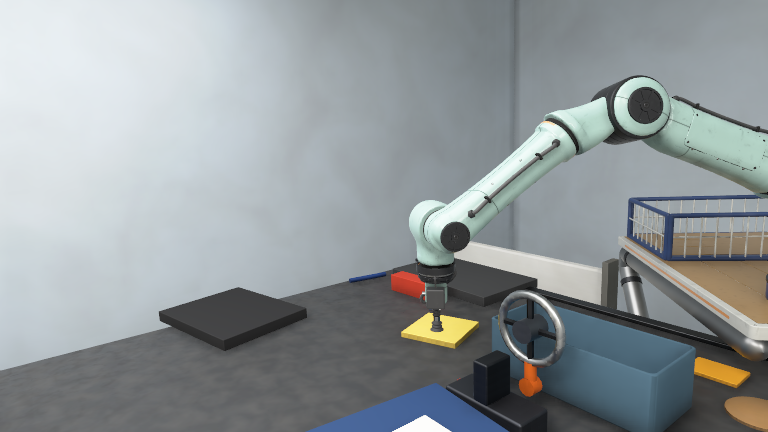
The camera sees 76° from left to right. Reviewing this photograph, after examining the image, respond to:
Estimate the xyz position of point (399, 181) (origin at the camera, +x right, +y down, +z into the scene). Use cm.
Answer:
(7.8, -17.5, 251.3)

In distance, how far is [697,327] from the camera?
91.92 inches

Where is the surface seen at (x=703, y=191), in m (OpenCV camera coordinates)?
(1.439, -0.110, 2.235)

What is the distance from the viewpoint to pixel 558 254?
2882 millimetres

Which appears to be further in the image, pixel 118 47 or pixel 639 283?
pixel 118 47

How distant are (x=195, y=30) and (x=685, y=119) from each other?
166.0cm

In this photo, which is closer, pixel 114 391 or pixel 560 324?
pixel 560 324

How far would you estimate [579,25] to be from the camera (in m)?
2.589

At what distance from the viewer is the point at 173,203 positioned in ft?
6.106

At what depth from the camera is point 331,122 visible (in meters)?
2.234

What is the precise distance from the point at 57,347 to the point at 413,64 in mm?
1914

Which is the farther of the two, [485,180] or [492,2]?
[492,2]

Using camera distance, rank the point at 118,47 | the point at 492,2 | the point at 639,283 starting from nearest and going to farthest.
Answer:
the point at 639,283 < the point at 118,47 < the point at 492,2

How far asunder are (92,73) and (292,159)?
0.788 m

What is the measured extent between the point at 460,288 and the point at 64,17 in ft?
4.969

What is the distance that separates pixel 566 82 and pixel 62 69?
2.316 metres

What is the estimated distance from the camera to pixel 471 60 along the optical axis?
2.724 m

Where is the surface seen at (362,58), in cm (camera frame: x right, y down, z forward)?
(-9.9, -72.8, 229.5)

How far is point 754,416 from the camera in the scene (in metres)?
0.805

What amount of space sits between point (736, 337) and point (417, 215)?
608mm

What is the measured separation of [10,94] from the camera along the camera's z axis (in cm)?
153.3

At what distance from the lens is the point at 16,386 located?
1019 mm

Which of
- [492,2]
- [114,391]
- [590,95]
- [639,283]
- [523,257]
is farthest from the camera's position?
[492,2]
